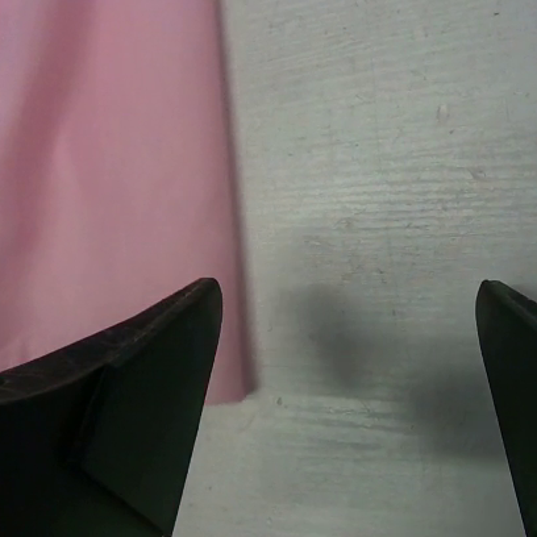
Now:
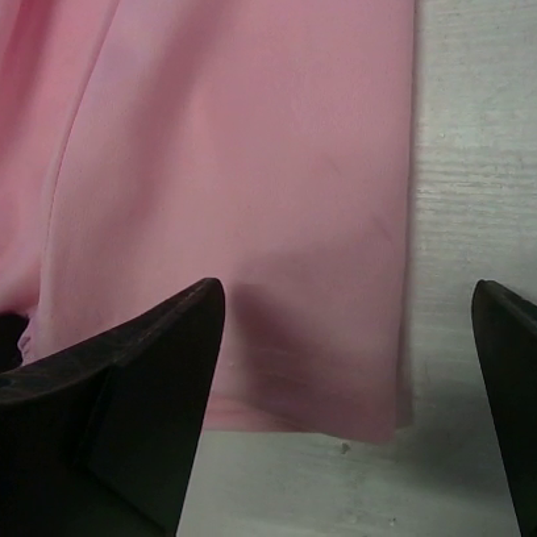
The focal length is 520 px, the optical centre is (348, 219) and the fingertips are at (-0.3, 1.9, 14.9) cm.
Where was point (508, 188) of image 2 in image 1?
[267, 208]
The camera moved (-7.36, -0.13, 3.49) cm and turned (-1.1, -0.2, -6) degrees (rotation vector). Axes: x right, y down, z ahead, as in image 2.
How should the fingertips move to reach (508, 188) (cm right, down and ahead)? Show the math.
Same point in image 1: (267, 208)
Lens distortion: small
With the camera's turn undone = (267, 208) rotated by (1.1, 0.2, 6) degrees = (271, 190)
Parallax in x = 271 - 508 = -237 px
Pixels from centre = 271 - 348 = -77 px
Depth = (focal length × move right - pixels from centre × move ahead) / parallax = (520 × (-7.36) - (-77) × 3.49) / (-237) = (-3827.2 - (-268.73)) / (-237) = -3558.47 / (-237) = 15.0 cm
Right of the camera = (x - centre x) × depth / focal length = (508 - 348) × 15.0 / 520 = 4.6 cm
Down from the camera = (y - centre y) × depth / focal length = (188 - 219) × 15.0 / 520 = -0.9 cm
Offset = (right, down, depth) - fingertips = (4.6, -0.9, 15.0) - (-0.3, 1.9, 14.9) = (4.9, -2.8, 0.1) cm
If I closed now, would that point be between the fingertips? no
